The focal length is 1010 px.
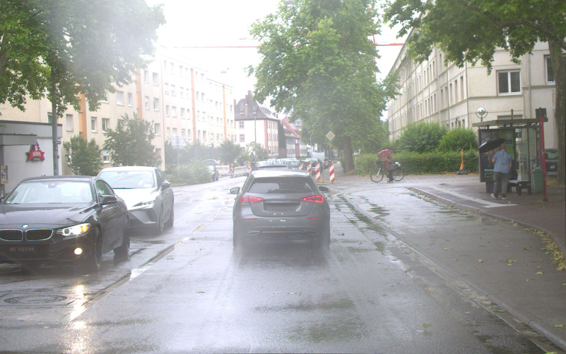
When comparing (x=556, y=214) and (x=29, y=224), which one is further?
(x=556, y=214)

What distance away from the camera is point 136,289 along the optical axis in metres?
12.1

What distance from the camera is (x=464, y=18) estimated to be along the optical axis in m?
36.8

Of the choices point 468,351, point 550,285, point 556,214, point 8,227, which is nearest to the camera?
point 468,351

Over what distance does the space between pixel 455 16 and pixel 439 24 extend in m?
6.19

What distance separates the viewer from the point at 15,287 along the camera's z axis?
13952mm

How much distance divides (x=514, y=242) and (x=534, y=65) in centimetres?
4015

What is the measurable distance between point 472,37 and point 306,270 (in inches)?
810

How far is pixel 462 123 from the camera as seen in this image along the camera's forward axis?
251 feet

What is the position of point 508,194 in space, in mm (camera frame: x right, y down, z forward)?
(7146, 658, 31759)

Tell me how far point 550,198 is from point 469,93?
139ft

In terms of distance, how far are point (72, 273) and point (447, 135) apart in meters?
52.1

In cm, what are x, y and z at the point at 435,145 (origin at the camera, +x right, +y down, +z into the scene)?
(985, -179, 6428)

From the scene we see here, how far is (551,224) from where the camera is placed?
2171 centimetres

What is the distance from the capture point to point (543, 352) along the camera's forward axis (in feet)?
26.9

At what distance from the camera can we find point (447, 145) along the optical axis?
2550 inches

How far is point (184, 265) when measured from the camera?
50.1ft

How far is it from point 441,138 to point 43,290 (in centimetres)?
5230

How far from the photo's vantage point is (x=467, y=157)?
59.2m

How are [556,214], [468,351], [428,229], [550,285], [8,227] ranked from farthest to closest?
[556,214], [428,229], [8,227], [550,285], [468,351]

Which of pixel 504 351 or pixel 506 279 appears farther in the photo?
pixel 506 279

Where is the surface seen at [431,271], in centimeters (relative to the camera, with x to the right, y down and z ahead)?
(211, 137, 1418)

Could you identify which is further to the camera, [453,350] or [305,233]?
[305,233]
